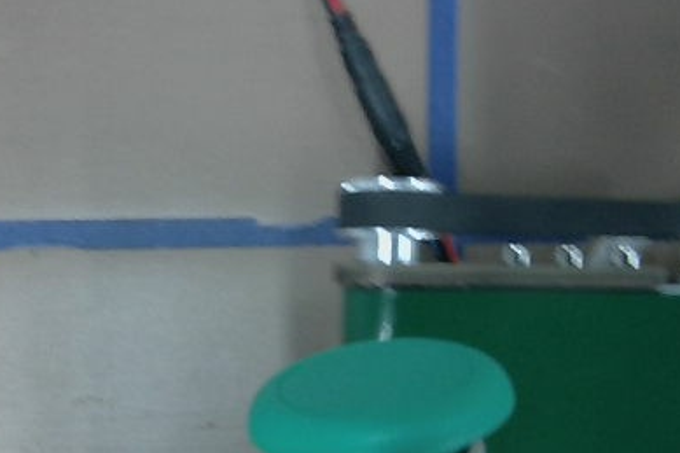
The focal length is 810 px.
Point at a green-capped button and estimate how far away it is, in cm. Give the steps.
Position in the image: (369, 413)
Endpoints: (251, 425), (512, 398)
Size in pixels = sqrt((512 - 251)^2 + (425 - 398)^2) = 262 px
Actual size: about 4.2 cm
Distance from the camera = focal length * actual size / size in pixels = 810 * 4.2 / 262 = 13.0 cm
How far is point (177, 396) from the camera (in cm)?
27.0
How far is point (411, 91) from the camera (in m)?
0.27
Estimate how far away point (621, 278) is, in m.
0.20
